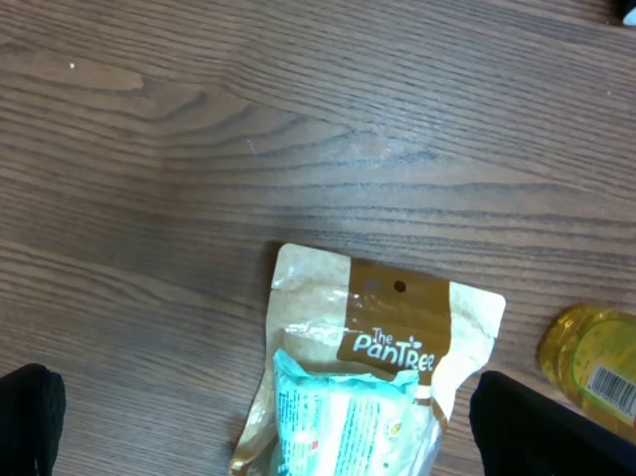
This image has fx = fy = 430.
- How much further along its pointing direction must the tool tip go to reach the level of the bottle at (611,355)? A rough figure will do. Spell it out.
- eleven centimetres
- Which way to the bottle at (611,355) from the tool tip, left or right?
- right
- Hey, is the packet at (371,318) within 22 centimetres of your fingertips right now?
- yes
